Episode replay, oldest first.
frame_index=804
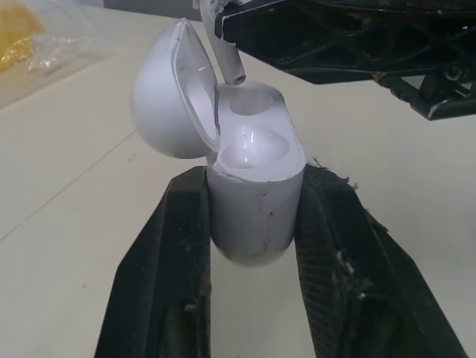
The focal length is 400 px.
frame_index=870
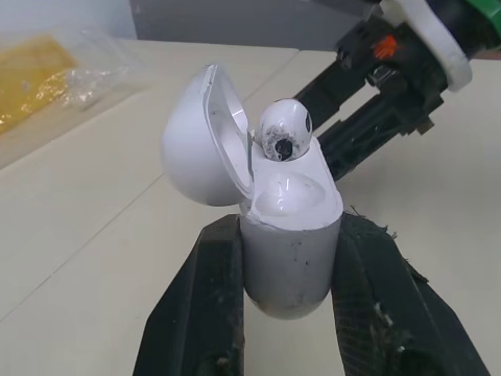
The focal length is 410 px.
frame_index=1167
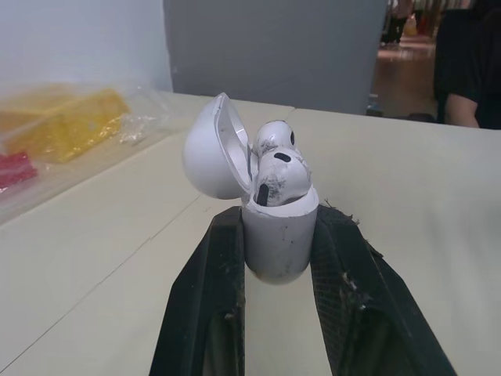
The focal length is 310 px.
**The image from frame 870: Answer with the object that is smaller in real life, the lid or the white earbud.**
the white earbud

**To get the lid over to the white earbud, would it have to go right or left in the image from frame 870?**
right

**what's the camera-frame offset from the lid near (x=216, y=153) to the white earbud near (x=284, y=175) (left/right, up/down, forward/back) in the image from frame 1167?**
right 0.016 m / down 0.005 m / back 0.001 m

